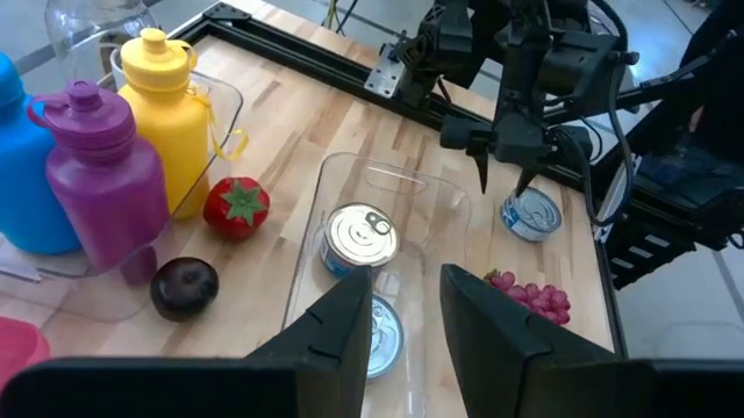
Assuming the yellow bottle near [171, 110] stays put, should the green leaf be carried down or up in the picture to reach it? up
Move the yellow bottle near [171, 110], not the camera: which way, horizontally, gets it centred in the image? right
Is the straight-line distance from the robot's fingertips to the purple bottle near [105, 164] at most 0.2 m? No.
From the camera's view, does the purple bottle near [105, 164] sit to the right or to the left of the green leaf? left
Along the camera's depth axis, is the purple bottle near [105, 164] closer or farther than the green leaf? closer
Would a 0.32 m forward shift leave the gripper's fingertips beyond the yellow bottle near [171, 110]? Yes.
